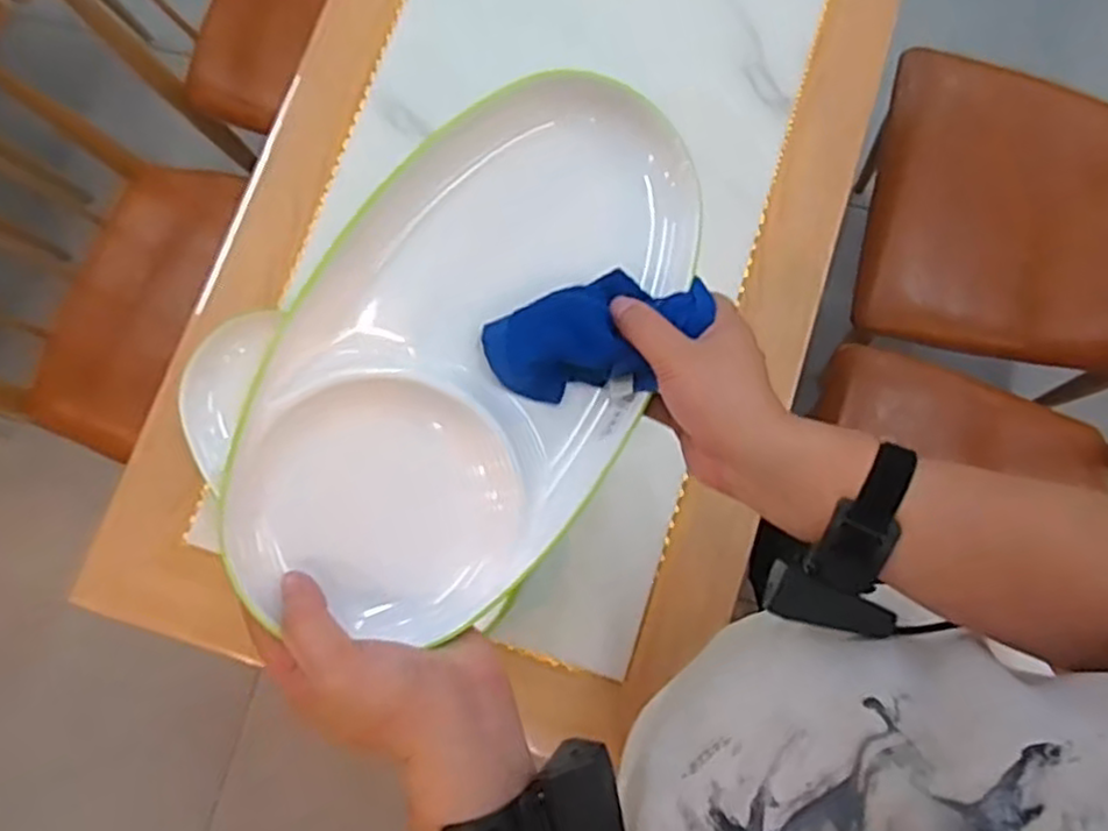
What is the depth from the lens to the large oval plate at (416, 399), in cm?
47.3
